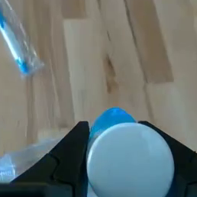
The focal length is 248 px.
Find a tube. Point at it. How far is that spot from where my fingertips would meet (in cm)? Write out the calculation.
Where the fingertips would meet: at (113, 137), depth ≈ 11.0 cm
Tube: at (129, 166), depth ≈ 6.7 cm
Ahead = object depth − fingertip depth = 6.7 − 11.0 = -4.3 cm
Right of the fingertips ≈ 0.0 cm
Down from the fingertips ≈ 0.0 cm
Distance = √(ahead² + right² + down²) = √((-4.3)² + 0.0² + 0.0²) = 4.3 cm
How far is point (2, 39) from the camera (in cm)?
31.3
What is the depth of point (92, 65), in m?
0.314
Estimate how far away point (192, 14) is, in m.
0.357
